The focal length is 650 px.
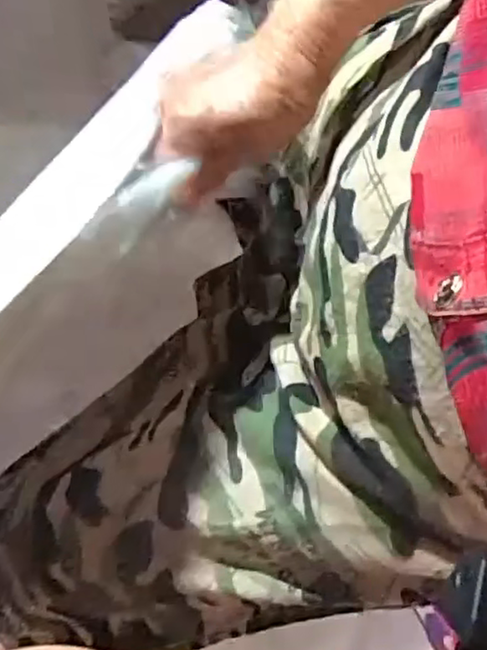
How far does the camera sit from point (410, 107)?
31.0 centimetres

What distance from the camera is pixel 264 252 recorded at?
1.688ft

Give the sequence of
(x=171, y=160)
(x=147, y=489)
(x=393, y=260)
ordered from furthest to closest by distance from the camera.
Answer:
(x=147, y=489)
(x=171, y=160)
(x=393, y=260)

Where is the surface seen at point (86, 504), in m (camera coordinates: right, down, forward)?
(-0.094, 0.109, 0.452)

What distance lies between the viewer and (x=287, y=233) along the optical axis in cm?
50.5

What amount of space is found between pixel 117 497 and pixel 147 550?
0.038 m

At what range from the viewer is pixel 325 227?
362 mm

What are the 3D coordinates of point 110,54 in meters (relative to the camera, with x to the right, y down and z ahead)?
(-0.189, -0.404, 0.970)

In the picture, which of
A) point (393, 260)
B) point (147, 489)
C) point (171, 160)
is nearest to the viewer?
point (393, 260)

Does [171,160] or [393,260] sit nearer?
[393,260]

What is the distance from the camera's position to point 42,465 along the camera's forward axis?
1.634 feet

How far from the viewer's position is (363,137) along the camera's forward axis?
347 mm

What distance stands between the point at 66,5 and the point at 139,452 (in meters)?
0.729

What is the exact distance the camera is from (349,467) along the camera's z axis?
367mm

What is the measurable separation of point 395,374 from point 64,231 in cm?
23.1

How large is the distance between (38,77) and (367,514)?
80.2 cm

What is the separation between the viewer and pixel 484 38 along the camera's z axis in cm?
20.9

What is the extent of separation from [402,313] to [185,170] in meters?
0.146

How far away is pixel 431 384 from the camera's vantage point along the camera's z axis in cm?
28.6

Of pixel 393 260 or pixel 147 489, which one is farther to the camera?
pixel 147 489

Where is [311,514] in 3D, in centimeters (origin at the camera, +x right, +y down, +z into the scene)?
(4.2, 10.4, 38.2)

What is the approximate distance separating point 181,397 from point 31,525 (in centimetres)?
12.3
